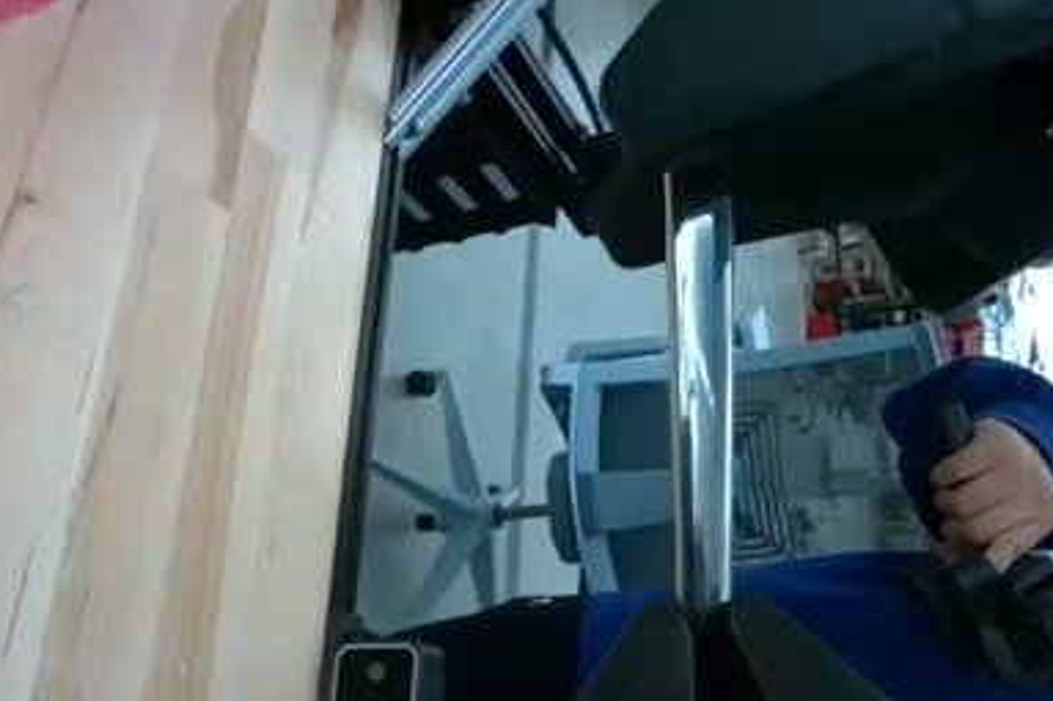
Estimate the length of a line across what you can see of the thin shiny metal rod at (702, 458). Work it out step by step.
Real size ≈ 5.0 cm
Edges: (699, 193), (705, 611)
Size in pixels = √((705 - 699)² + (611 - 193)²) = 418 px
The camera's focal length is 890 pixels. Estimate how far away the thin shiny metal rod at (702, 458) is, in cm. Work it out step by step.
Distance = focal length × real size / size in pixels = 890 × 5.0 / 418 = 10.6 cm
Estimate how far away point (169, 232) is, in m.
0.36
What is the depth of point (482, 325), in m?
2.33
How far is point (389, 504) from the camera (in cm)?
179.7
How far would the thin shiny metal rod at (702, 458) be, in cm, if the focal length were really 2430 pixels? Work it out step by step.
Distance = focal length × real size / size in pixels = 2430 × 5.0 / 418 = 29.1 cm
